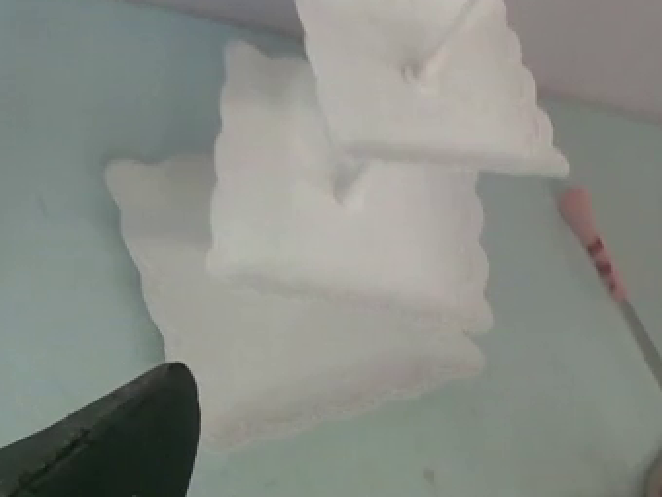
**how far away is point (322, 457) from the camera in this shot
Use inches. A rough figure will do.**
24 inches

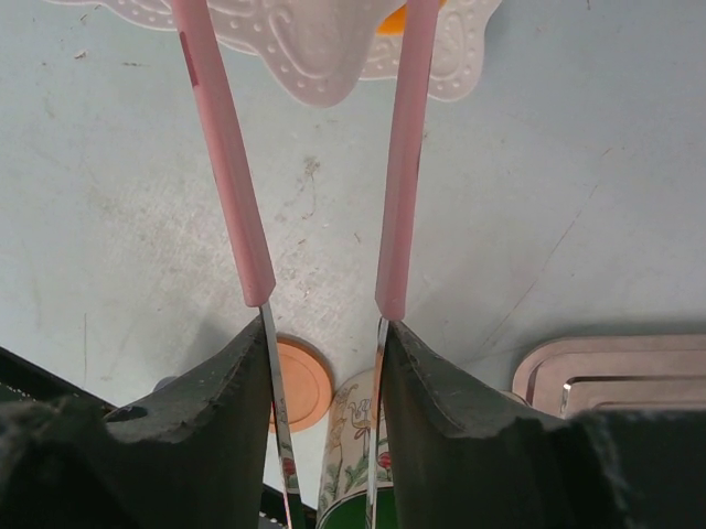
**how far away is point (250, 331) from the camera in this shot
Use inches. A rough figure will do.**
5 inches

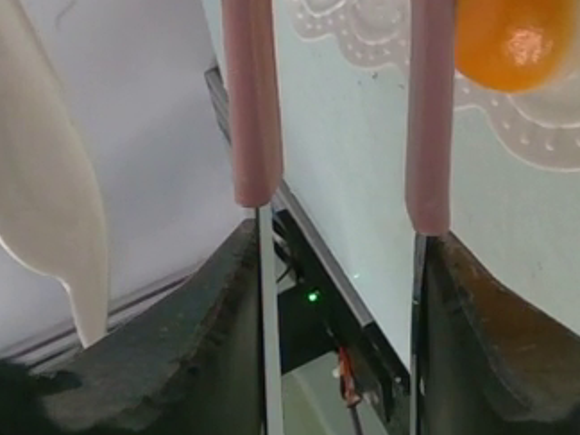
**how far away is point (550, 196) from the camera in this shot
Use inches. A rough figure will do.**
10 inches

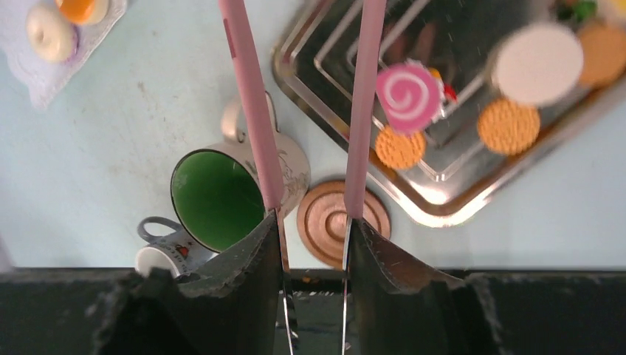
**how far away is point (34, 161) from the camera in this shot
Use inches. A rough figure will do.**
21 inches

